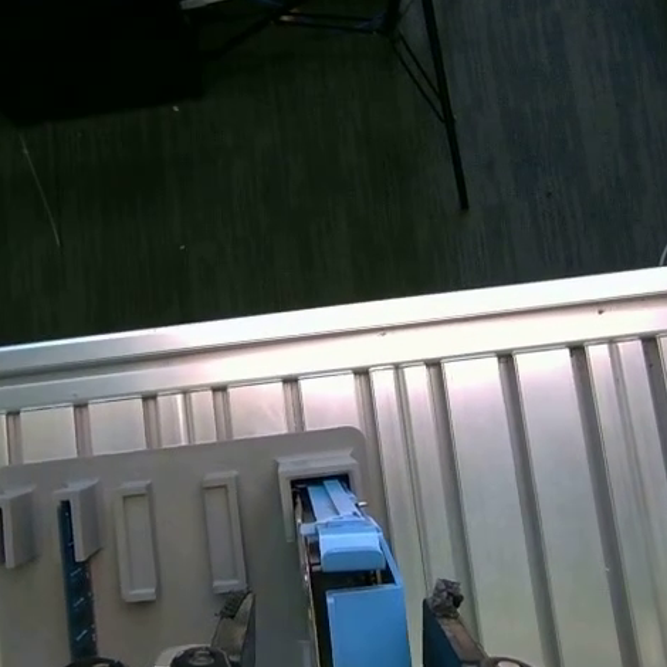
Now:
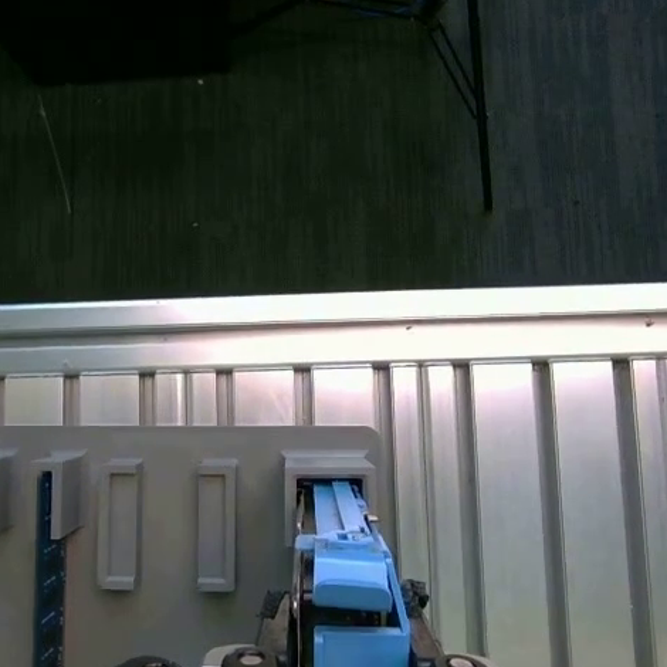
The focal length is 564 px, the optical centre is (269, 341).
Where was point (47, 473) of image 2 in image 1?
[65, 502]
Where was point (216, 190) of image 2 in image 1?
[200, 212]
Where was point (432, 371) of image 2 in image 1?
[407, 371]
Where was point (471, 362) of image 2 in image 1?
[442, 360]
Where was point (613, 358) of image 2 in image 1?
[569, 345]
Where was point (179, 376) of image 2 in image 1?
[179, 397]
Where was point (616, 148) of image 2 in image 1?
[581, 138]
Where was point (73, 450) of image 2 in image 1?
[87, 479]
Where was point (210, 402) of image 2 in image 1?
[209, 418]
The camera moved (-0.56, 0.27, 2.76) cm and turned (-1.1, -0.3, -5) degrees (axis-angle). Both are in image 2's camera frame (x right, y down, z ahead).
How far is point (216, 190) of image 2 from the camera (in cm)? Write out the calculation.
Match in image 1: (200, 212)
Lens distortion: small
Without the rotation = (200, 212) rotated by (1.1, 0.3, 5) degrees = (215, 195)
Shift in y = 195 - 190 = 5 px, too small to triangulate
Estimated depth ≈ 105.9 cm
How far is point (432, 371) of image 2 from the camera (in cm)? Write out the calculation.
Match in image 1: (407, 371)
Lens distortion: small
Without the rotation = (407, 371) rotated by (1.1, 0.3, 5) degrees = (407, 372)
Shift in x = 407 - 432 = -25 px
Pixels from centre = 407 - 269 = 138 px
Depth = (focal length × move right - pixels from centre × move ahead) / shift = (564 × (-0.56) - 138 × 2.76) / (-25) = (-315.84 - 380.88) / (-25) = -696.72 / (-25) = 27.9 cm
